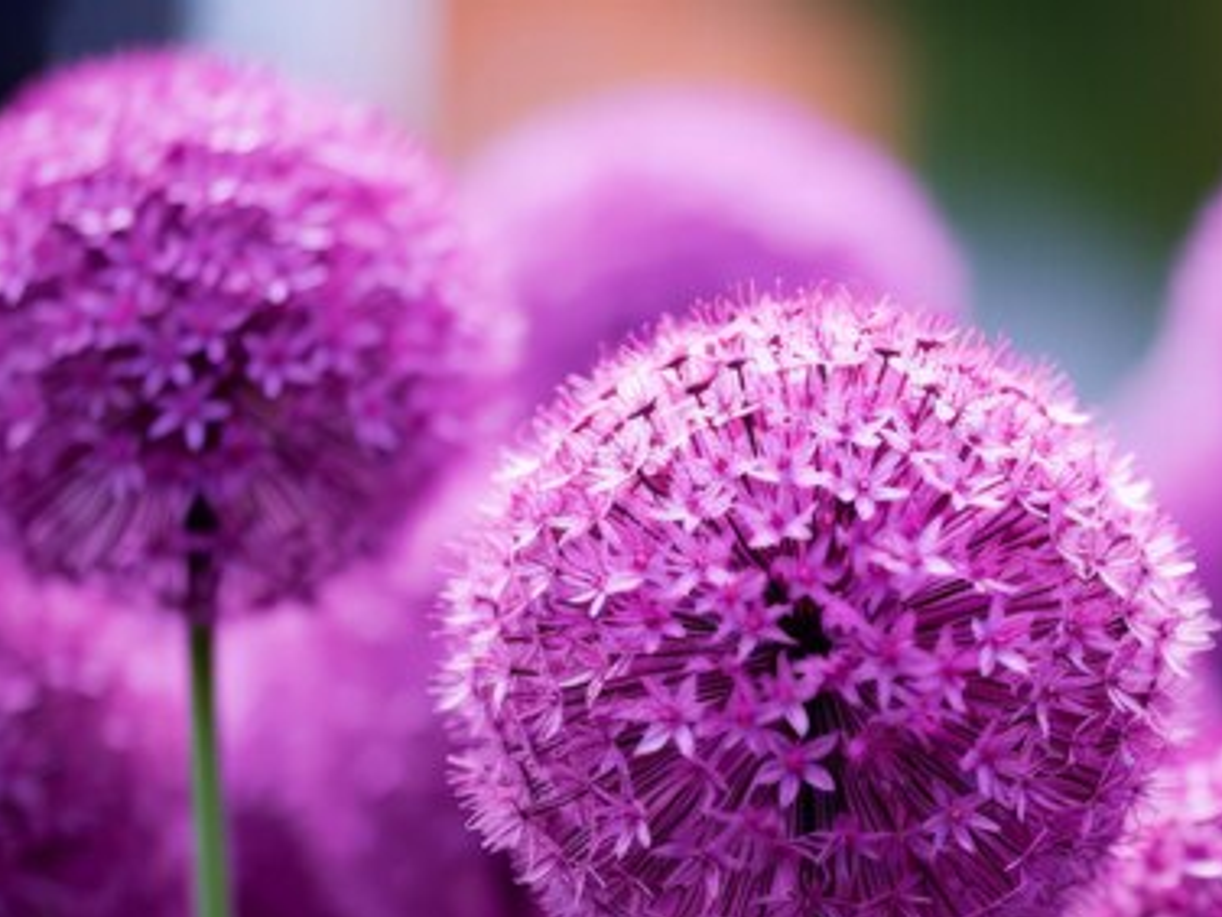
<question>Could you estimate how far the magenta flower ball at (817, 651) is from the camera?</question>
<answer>It's roughly 20.1in from the lens.</answer>
